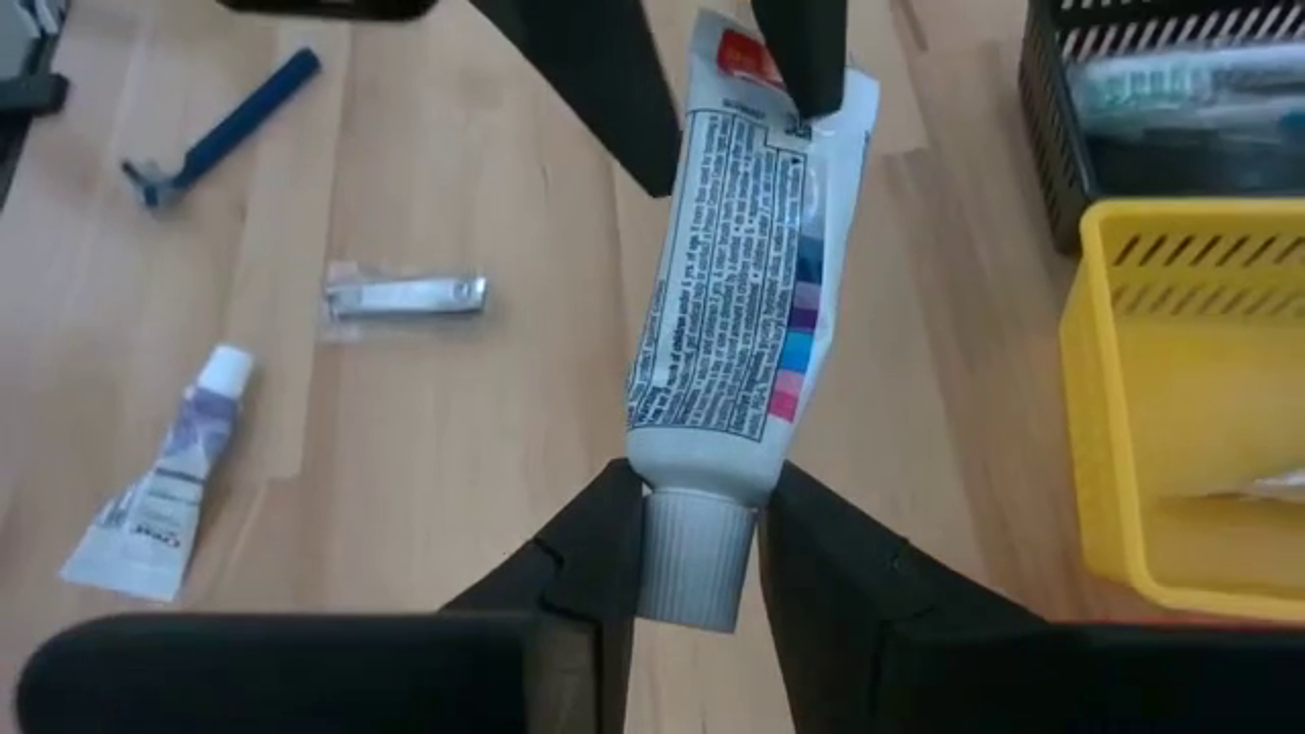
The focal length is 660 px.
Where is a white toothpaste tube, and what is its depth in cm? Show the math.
Location: (735, 286)
Edges: (649, 309), (828, 342)
Apparent span = √((828 - 649)² + (342 - 309)²) = 182 px
Real span ≈ 2.7 cm
Depth = focal length · real span / apparent span = 660 · 2.7 / 182 = 9.8 cm
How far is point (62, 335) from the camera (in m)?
0.310
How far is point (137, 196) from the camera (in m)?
0.335
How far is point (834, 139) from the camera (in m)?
0.108
